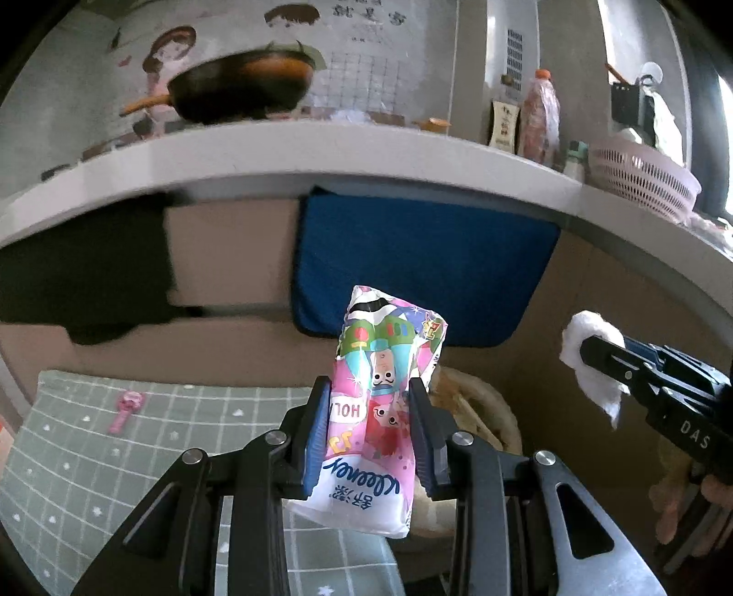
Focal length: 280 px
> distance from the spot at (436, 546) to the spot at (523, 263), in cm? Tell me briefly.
Roughly 39.9 centimetres in a straight line.
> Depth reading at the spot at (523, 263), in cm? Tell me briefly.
I'd say 36.1 centimetres.
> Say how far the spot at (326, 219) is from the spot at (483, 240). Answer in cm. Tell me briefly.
Just about 19.8 centimetres.
